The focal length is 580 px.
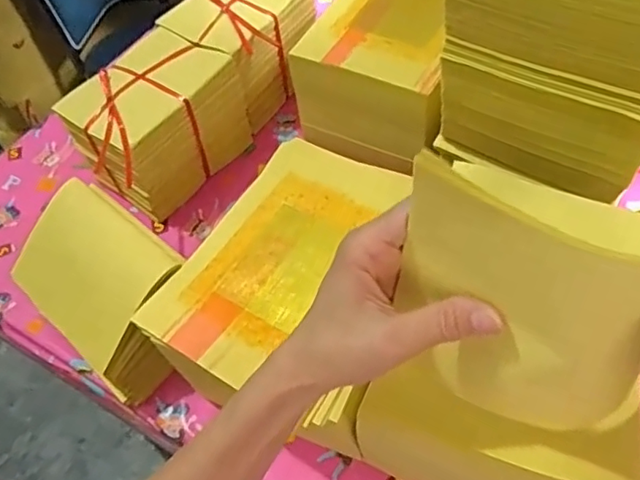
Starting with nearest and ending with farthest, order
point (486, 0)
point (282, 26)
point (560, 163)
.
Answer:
point (486, 0) < point (560, 163) < point (282, 26)

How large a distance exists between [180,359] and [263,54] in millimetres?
388

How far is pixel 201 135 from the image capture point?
0.628m

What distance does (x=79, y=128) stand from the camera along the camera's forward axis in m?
0.586

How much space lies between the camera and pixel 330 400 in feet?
1.356

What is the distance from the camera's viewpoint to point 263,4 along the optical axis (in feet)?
2.192

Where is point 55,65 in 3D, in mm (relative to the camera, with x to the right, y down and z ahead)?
(-675, -447, 1460)

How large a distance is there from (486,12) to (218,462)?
33.8cm

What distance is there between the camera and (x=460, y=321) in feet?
0.903

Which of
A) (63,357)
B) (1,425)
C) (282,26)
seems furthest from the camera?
(1,425)

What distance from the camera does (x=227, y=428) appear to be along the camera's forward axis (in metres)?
0.313

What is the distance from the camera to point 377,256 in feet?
0.948

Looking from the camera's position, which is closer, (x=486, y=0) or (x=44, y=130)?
(x=486, y=0)

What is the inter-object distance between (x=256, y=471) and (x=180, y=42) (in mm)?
479

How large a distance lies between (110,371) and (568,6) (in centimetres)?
44.2

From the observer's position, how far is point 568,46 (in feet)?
1.270

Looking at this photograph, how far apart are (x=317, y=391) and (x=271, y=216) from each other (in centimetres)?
22.7

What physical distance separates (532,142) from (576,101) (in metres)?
0.056

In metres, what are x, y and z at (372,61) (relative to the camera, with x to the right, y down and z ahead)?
(0.052, -0.176, 0.561)

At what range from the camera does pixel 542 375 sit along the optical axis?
0.896ft

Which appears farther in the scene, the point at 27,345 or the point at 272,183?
the point at 27,345

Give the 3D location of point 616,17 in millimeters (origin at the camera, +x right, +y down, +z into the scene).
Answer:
(185, -139, 351)
